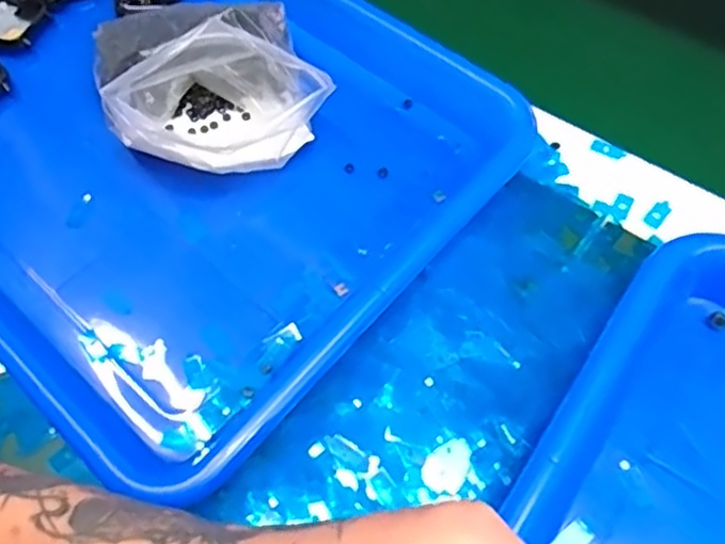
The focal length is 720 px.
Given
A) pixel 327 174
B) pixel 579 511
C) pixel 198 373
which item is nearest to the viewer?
pixel 579 511

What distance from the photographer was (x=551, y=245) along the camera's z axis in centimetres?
33.9

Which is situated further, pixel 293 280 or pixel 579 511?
pixel 293 280

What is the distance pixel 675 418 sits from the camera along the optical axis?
0.295 m

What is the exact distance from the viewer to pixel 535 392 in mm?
304

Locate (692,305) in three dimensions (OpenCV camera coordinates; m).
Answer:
(0.136, 0.013, 0.317)

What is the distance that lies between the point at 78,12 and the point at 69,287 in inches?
7.10

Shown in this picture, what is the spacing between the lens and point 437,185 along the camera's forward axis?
349 mm

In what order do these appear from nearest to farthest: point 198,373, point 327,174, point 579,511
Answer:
point 579,511 < point 198,373 < point 327,174

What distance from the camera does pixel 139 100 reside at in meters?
0.338

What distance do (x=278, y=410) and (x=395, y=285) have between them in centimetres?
7.0

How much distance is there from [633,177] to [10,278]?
30.0 cm

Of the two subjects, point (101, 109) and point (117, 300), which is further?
point (101, 109)

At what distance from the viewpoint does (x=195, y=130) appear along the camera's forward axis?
35.5cm

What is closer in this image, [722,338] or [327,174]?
[722,338]

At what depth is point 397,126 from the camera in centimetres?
36.9

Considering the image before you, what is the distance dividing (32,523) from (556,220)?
0.253 metres

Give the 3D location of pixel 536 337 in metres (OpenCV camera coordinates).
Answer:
(0.072, 0.027, 0.317)

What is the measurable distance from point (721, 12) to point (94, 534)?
2.038 metres

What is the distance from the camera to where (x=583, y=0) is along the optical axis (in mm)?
1910

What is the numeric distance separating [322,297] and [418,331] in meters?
0.044

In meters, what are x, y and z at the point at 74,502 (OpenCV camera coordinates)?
(-0.085, 0.068, 0.208)

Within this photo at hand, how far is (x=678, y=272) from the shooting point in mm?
304
